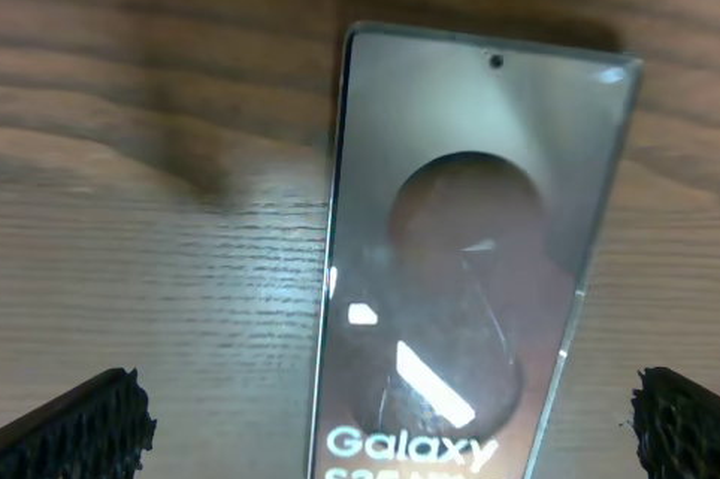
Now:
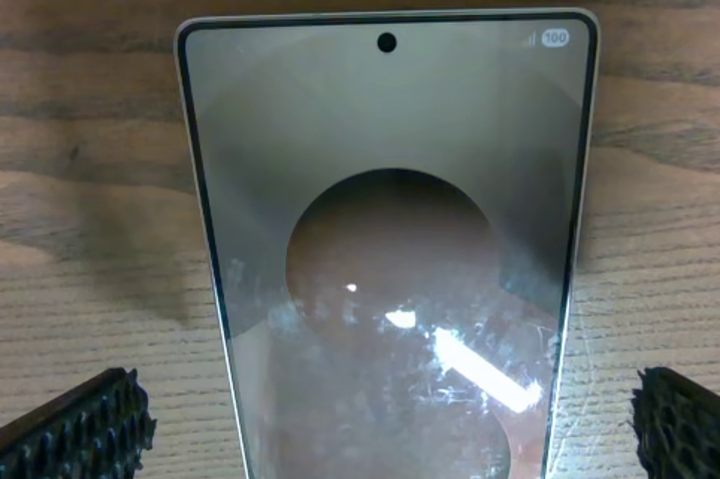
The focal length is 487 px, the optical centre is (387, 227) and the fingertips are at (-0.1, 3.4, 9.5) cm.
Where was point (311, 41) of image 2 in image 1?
[444, 52]
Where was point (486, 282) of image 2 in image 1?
[532, 244]
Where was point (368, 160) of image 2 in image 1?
[465, 143]
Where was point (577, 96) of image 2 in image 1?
[617, 119]
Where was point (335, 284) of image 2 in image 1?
[422, 233]
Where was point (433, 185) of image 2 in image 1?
[507, 169]
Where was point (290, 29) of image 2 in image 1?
[431, 41]
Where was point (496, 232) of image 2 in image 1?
[546, 209]
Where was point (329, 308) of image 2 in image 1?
[414, 250]
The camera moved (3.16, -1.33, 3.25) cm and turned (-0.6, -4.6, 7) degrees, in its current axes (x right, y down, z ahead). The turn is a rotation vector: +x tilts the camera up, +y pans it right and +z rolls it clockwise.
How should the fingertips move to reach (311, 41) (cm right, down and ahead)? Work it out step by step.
Match in image 1: (444, 52)
Lens distortion: small
Corrected for the turn = (444, 52) rotated by (0.6, 4.6, -7) degrees = (462, 36)
Parallax in x = 462 − 311 = 151 px
Pixels from centre = 462 − 387 = 75 px
Depth = (focal length × move right − pixels from centre × move ahead) ÷ parallax = (487 × 3.16 − 75 × 3.25) ÷ 151 = (1538.92 − 243.75) ÷ 151 = 1295.17 ÷ 151 = 8.6 cm
Right of the camera = (x − centre x) × depth ÷ focal length = (311 − 387) × 8.6 ÷ 487 = -1.3 cm
Down from the camera = (y − centre y) × depth ÷ focal length = (41 − 227) × 8.6 ÷ 487 = -3.3 cm
From the fingertips = (right, down, depth) − fingertips = (-1.3, -3.3, 8.6) − (-0.1, 3.4, 9.5) = (-1.2, -6.7, -0.9) cm
Between the fingers? no
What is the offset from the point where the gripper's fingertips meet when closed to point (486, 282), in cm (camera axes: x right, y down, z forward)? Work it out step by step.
Match in image 1: (532, 244)
Lens distortion: small
Corrected for the turn = (532, 244) rotated by (0.6, 4.6, -7) degrees = (576, 219)
Parallax in x = 576 − 486 = 90 px
Pixels from centre = 576 − 387 = 189 px
Depth = (focal length × move right − pixels from centre × move ahead) ÷ parallax = (487 × 3.16 − 189 × 3.25) ÷ 90 = (1538.92 − 614.25) ÷ 90 = 924.67 ÷ 90 = 10.3 cm
Right of the camera = (x − centre x) × depth ÷ focal length = (486 − 387) × 10.3 ÷ 487 = 2.1 cm
Down from the camera = (y − centre y) × depth ÷ focal length = (282 − 227) × 10.3 ÷ 487 = 1.2 cm
From the fingertips = (right, down, depth) − fingertips = (2.1, 1.2, 10.3) − (-0.1, 3.4, 9.5) = (2.2, -2.2, 0.8) cm
Between the fingers? no
